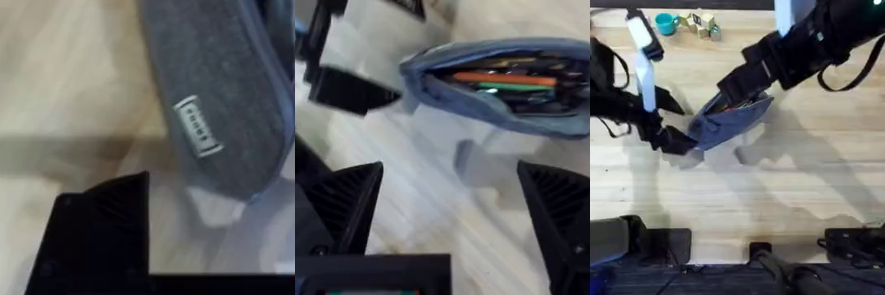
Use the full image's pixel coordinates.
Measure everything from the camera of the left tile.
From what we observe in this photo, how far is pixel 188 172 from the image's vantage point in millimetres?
239

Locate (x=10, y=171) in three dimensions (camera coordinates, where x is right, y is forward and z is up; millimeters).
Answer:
(-91, 227, -16)

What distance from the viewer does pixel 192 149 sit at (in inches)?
8.64

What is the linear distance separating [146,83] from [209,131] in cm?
6.9

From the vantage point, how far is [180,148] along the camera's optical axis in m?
0.234

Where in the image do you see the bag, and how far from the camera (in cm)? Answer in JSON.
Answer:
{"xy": [229, 94], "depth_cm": 18.3}

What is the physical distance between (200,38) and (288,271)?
18.7 centimetres

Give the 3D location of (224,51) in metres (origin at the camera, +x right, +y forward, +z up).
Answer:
(0.040, 0.178, 0.050)

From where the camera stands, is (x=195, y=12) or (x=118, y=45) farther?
(x=118, y=45)

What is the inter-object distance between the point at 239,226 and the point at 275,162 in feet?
0.261

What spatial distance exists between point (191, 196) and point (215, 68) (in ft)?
0.328

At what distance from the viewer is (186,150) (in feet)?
0.740

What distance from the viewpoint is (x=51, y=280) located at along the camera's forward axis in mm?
117

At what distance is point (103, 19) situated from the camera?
247 millimetres

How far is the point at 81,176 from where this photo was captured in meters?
0.235

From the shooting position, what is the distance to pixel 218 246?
249 millimetres

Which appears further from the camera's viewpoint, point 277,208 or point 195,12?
point 277,208
